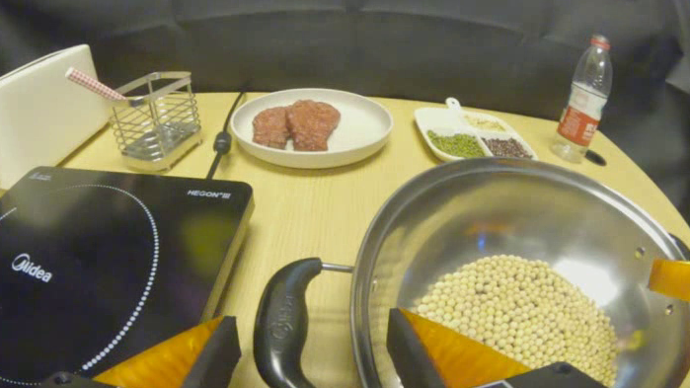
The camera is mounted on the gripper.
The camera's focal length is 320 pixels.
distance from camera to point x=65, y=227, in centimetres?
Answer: approximately 16.7 cm
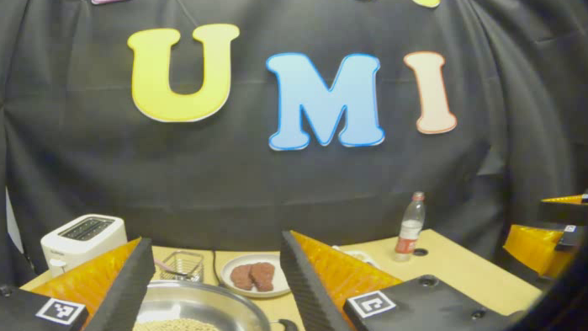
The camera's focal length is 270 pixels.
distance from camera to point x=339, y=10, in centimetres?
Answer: approximately 75.9 cm
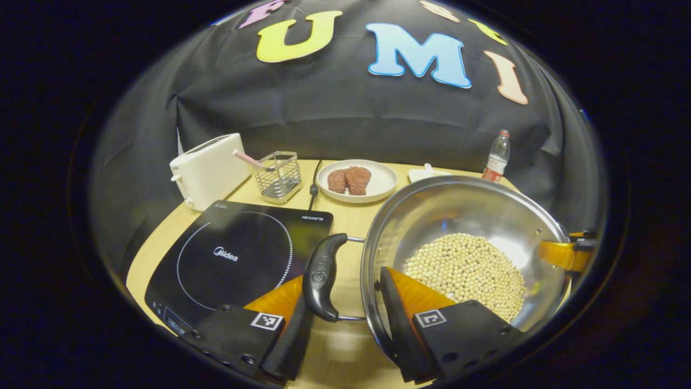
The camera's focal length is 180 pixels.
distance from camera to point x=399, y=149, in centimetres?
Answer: approximately 55.9 cm
